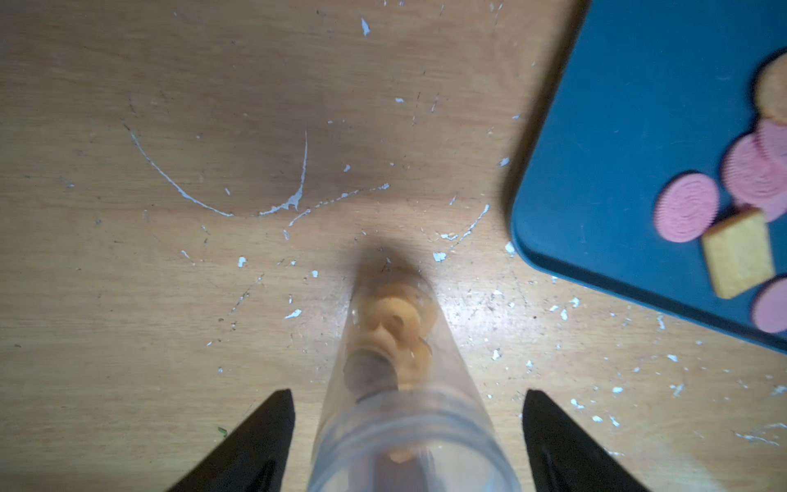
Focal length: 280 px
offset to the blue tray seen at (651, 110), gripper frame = 0.15m to the right, 0.08m up and 0.12m forward
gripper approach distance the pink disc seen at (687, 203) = 0.11m
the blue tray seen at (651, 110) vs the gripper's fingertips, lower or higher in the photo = higher
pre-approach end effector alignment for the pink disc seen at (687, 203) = 0.19m to the right and 0.03m up
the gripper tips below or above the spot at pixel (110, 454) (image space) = above
